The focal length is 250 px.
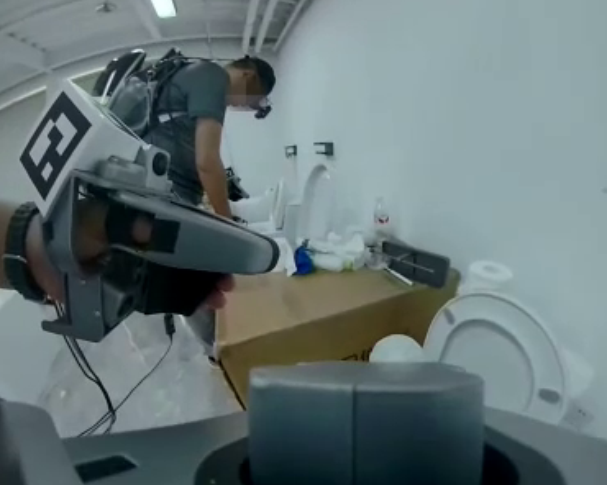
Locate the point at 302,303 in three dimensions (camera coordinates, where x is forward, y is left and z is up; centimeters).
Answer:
(72.0, 0.7, -17.7)

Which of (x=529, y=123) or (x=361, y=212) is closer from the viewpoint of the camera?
(x=529, y=123)

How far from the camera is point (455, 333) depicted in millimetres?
457

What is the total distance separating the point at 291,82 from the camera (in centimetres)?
257.8

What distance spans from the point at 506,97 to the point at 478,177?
0.260 meters

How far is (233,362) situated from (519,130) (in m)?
0.986

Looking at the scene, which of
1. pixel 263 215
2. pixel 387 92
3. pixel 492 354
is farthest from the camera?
pixel 263 215

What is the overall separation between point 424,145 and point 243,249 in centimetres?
94.9

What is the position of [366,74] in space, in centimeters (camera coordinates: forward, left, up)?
(120.3, -28.0, 91.2)

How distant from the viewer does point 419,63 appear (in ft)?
2.713

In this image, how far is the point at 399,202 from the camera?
106.5cm

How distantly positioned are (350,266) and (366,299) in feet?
0.677

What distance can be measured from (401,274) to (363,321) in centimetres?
24.0

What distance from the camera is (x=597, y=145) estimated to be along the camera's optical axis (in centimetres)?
28.9

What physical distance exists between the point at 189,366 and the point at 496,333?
1486 mm

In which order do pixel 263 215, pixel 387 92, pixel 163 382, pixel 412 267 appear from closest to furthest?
1. pixel 412 267
2. pixel 387 92
3. pixel 163 382
4. pixel 263 215

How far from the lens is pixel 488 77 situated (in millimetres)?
552

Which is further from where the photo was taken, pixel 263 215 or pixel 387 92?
pixel 263 215

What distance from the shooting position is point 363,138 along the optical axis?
1.303 metres

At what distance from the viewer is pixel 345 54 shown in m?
1.397

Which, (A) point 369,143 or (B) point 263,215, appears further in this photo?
(B) point 263,215

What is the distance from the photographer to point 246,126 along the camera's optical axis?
320.6 cm

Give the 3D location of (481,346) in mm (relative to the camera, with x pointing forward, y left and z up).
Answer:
(393, -360, -216)
